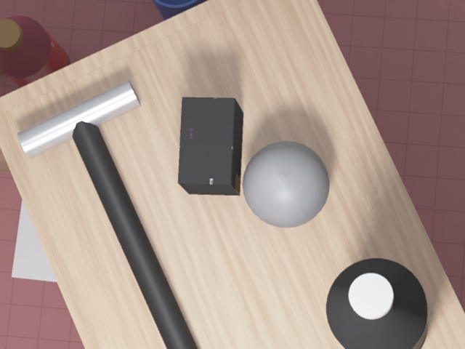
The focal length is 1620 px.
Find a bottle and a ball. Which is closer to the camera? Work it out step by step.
Bottle: at (377, 307), depth ≈ 110.0 cm
Ball: at (285, 184), depth ≈ 135.1 cm
Depths: 110.0 < 135.1
Closer to the camera: bottle
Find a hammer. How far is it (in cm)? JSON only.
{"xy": [114, 198], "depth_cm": 141.7}
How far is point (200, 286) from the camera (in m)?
1.42
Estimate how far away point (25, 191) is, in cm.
145.4
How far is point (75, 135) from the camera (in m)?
1.43
